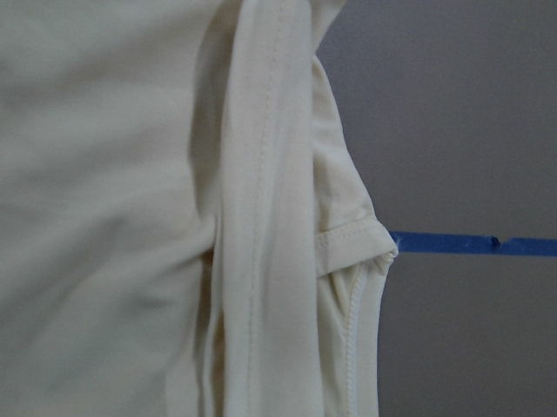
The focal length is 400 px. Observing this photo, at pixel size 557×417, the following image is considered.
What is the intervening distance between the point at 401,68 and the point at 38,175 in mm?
177

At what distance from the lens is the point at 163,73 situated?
17.1 cm

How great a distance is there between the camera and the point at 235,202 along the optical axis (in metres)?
0.160

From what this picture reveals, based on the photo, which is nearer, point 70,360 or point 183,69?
point 70,360

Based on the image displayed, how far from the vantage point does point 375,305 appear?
7.64 inches

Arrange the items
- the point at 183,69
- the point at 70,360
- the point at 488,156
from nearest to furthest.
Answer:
the point at 70,360
the point at 183,69
the point at 488,156

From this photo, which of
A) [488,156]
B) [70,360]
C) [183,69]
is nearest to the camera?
[70,360]

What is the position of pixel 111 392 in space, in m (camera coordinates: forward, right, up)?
(0.155, -0.065, -0.072)

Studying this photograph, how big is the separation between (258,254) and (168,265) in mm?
36

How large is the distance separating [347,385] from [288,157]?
107mm

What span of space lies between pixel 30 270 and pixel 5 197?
0.028 m

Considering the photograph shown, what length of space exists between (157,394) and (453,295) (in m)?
0.150

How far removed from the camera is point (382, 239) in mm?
187

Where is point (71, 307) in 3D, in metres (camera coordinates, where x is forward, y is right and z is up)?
(0.151, -0.078, -0.038)

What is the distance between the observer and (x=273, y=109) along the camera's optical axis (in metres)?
0.166

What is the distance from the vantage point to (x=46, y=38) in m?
0.153

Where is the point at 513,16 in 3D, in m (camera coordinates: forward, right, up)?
(0.240, 0.140, 0.114)

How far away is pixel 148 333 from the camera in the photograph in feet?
0.522

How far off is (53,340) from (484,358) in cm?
20.3

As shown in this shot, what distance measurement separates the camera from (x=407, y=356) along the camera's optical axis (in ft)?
0.648

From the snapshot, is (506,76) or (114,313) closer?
(114,313)

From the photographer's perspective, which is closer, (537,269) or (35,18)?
(35,18)

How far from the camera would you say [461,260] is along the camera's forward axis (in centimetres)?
21.2
